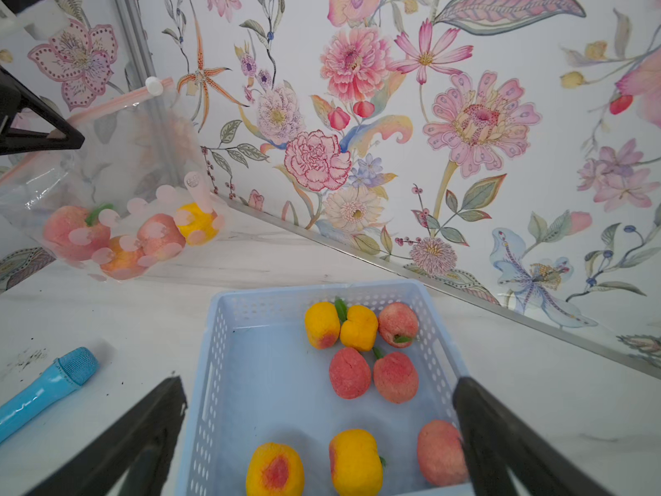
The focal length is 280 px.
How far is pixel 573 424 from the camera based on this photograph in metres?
0.423

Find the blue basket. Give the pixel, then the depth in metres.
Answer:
[315,289], 0.440 metres

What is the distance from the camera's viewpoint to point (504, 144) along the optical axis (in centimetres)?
43.9

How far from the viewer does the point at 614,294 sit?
0.499 m

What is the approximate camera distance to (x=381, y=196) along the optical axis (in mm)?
563

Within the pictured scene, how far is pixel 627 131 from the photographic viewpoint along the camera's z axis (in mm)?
378

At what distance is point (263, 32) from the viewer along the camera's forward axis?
0.478 metres

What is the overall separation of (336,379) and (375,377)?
0.055 m

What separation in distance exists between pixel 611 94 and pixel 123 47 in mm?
895

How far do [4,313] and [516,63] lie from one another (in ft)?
2.905

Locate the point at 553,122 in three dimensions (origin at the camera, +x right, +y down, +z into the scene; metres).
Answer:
(0.314, -0.166, 0.403)

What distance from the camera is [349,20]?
0.422 meters

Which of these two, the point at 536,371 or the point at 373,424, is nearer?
the point at 373,424

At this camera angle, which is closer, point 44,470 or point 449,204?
point 44,470

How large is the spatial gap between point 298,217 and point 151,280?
0.334 m

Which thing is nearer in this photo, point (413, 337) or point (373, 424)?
point (373, 424)

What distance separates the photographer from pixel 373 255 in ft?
2.112

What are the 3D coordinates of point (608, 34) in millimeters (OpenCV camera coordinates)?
(328, -236, 337)

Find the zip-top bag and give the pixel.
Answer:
[121,145]
